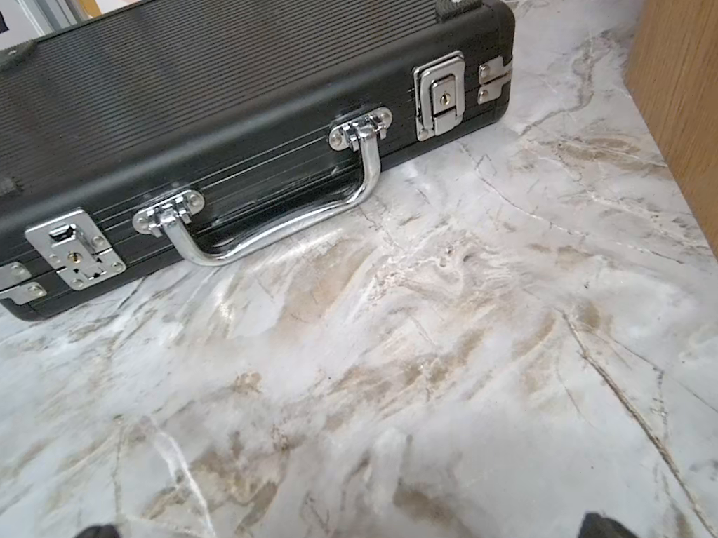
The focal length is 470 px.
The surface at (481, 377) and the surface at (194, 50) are twenty-three centimetres apart.
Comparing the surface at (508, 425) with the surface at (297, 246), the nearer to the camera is the surface at (508, 425).
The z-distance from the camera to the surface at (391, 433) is eighteen centimetres.
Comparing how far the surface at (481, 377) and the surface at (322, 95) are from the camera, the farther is the surface at (322, 95).
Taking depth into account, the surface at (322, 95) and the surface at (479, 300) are twelve centimetres apart.
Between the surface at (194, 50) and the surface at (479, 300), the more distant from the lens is the surface at (194, 50).
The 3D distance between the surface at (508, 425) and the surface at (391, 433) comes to four centimetres.
